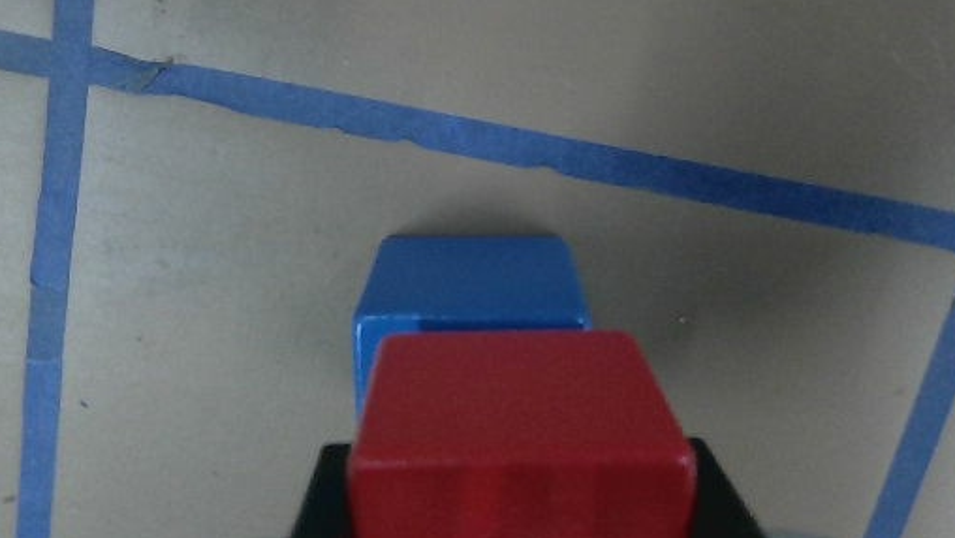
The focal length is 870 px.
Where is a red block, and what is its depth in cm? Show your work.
Pixel: (523, 469)
Edge pixels: (350, 477), (694, 477)
Apparent span = 694 − 350 = 344 px
Real span ≈ 4.9 cm
Depth = focal length × real span ÷ apparent span = 870 × 4.9 ÷ 344 = 12.4 cm
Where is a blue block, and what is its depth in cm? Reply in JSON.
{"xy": [431, 284], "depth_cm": 19.5}
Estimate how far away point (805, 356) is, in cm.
22.9
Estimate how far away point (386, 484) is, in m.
0.124
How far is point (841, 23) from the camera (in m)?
0.207
